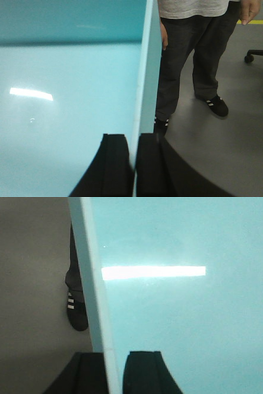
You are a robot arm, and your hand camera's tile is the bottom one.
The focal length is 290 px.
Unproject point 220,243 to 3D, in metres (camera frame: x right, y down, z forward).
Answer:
(0.067, -0.040, 0.226)

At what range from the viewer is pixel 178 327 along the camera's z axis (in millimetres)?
197

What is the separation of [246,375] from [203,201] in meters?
0.14

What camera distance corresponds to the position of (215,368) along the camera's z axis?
0.21 meters

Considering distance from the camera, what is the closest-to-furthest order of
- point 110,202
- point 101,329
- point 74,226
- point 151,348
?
point 101,329 < point 74,226 < point 151,348 < point 110,202

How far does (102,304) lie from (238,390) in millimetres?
157

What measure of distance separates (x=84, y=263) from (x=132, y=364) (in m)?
0.05

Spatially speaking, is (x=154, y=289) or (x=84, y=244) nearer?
(x=84, y=244)

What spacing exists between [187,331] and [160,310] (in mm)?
23

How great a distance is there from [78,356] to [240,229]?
18.4 cm

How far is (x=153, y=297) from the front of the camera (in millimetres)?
196

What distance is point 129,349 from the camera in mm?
189

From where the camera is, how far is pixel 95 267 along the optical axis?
0.11 metres

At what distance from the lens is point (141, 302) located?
0.633 ft

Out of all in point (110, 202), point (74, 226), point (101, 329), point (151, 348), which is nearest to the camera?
point (101, 329)

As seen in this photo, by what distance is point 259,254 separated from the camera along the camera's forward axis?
0.24 metres

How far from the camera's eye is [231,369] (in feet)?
0.70

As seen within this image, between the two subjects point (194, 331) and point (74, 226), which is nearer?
point (74, 226)

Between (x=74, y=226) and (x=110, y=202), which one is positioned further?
(x=110, y=202)

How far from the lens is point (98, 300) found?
10.7 cm

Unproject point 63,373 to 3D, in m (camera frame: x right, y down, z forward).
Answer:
(-0.022, 0.026, 0.096)

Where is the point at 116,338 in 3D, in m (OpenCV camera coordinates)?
(-0.010, 0.028, 0.191)

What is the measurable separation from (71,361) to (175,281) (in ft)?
0.39
